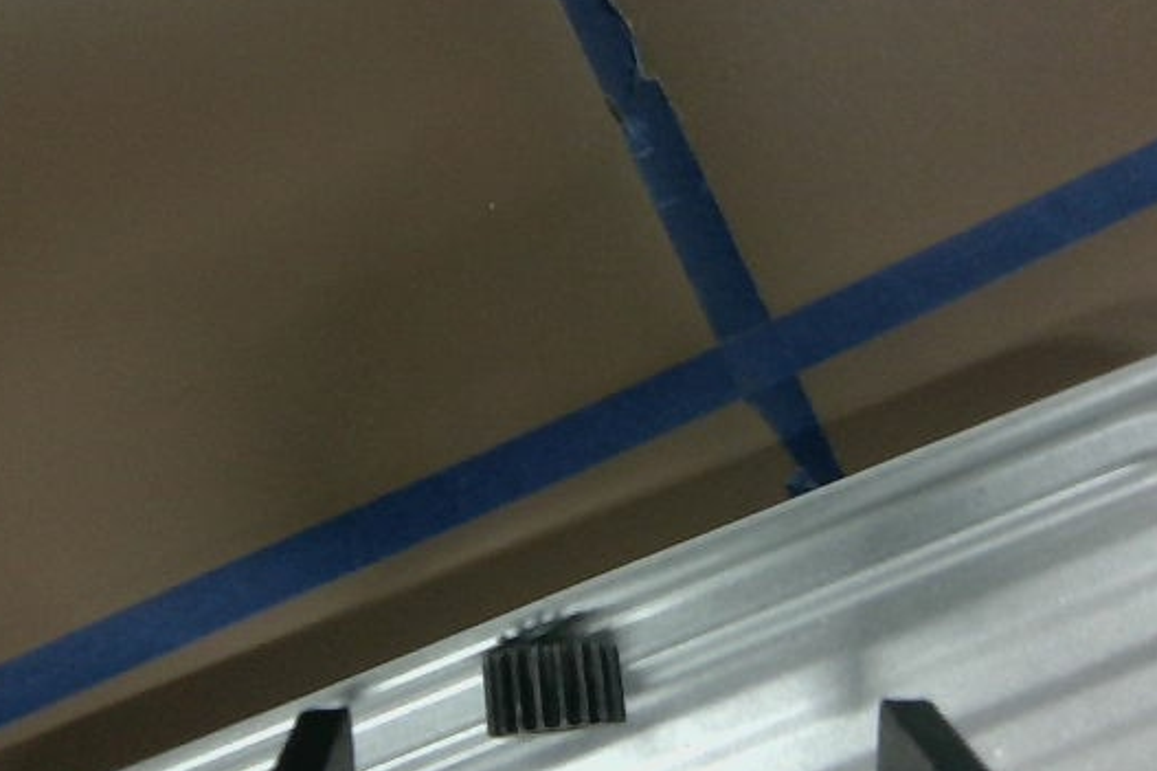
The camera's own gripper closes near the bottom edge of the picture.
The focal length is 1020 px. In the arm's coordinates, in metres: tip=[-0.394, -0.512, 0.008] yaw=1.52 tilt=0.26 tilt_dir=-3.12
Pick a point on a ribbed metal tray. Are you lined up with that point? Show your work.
Ribbed metal tray: at (1026, 572)
Where the gripper would land: (608, 731)
Offset right in the image ≈ 0.069 m
Offset up in the image ≈ 0.025 m
Image right, in the arm's axes = (cos(yaw), sin(yaw)) = (cos(1.52), sin(1.52)) = (0.051, 0.999)
Image up, in the arm's axes = (-sin(yaw), cos(yaw)) = (-0.999, 0.051)
Move = offset right × image right + offset up × image up = 0.069 × (0.051, 0.999) + 0.025 × (-0.999, 0.051) = (-0.021, 0.070) m
Target = tip + move = (-0.394, -0.512) + (-0.021, 0.070) = (-0.415, -0.442) m
Distance to move = √((-0.021)² + 0.070²) = 0.073 m
Lined up (within 0.02 m)? 0.073 ≥ 0.02, so no
